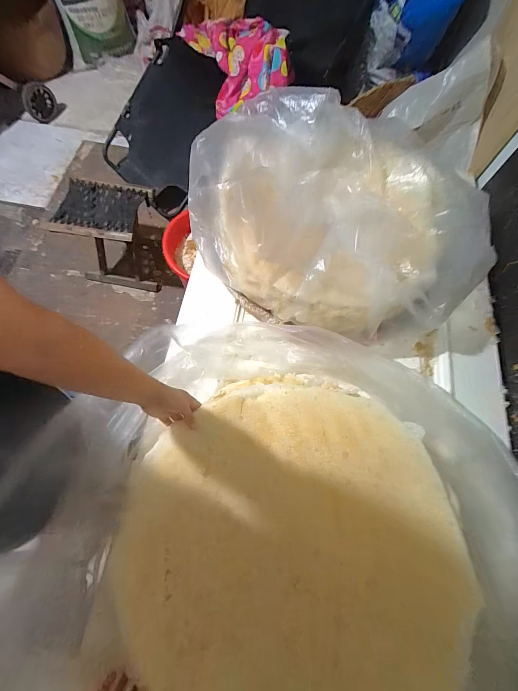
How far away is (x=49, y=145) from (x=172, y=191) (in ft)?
2.645

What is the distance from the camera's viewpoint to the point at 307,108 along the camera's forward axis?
709 millimetres

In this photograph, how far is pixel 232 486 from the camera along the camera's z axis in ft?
1.703

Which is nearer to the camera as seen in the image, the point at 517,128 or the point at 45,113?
the point at 517,128

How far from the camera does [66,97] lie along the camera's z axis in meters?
1.508

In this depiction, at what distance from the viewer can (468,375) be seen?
30.74 inches

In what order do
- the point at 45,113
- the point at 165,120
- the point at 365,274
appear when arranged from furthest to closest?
the point at 45,113, the point at 165,120, the point at 365,274

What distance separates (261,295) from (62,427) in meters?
0.458

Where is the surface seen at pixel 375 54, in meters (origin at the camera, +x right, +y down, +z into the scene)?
(0.476, -1.186, 1.226)

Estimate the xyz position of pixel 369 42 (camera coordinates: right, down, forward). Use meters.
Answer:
(0.447, -1.226, 1.218)

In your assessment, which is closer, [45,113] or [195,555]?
[195,555]

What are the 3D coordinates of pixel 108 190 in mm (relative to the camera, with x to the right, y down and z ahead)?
(-532, -547, 1063)

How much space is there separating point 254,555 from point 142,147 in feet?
5.370

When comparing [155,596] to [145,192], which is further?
[145,192]

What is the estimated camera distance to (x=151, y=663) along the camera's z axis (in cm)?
43.8

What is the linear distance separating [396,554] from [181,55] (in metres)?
1.862

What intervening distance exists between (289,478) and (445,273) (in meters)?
0.542

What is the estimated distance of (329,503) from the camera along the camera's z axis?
1.644ft

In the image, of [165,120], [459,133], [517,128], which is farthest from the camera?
[165,120]

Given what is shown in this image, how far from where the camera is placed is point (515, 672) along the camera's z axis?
0.433 meters

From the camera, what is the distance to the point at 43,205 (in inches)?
55.25

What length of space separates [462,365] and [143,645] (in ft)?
2.877

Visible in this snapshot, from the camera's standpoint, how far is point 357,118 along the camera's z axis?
698mm
